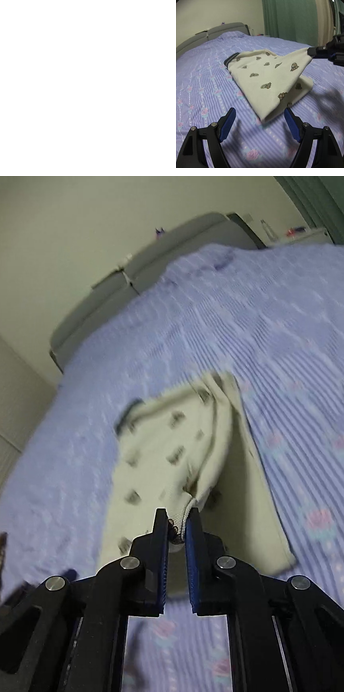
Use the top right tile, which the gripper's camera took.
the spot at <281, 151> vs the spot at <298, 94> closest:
The spot at <281, 151>.
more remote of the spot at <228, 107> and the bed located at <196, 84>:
The bed located at <196, 84>.
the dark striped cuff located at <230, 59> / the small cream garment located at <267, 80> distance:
170 millimetres.
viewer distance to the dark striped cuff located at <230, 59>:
253 millimetres.
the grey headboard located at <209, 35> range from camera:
1205 millimetres.
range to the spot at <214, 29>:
1227 millimetres.
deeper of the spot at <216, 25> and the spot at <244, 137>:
The spot at <216, 25>.
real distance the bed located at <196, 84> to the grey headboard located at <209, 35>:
1696 millimetres.
